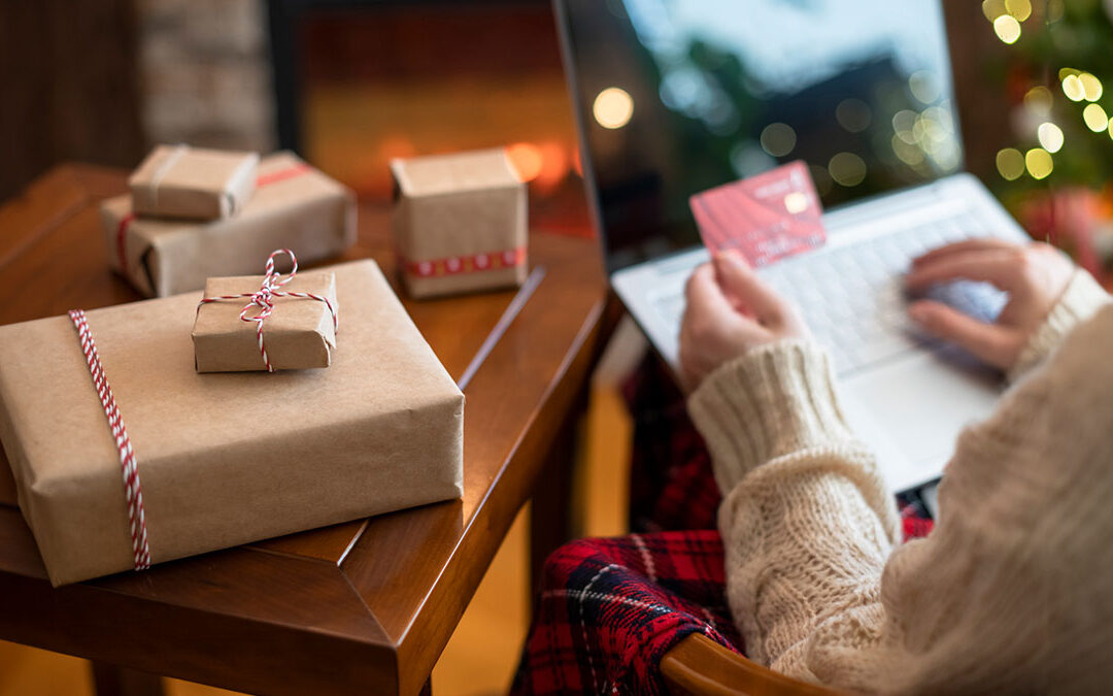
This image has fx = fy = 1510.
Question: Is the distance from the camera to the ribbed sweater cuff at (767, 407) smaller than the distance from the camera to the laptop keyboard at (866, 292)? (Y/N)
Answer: Y

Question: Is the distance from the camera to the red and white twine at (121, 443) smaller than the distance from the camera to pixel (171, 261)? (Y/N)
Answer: Y

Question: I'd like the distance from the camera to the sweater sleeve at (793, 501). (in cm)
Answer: around 93.2 centimeters

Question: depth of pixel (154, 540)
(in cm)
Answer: around 82.6 centimeters

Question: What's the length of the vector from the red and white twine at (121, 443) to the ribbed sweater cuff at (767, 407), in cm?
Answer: around 40.9 centimeters

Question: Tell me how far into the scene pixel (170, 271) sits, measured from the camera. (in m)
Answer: around 1.026 meters

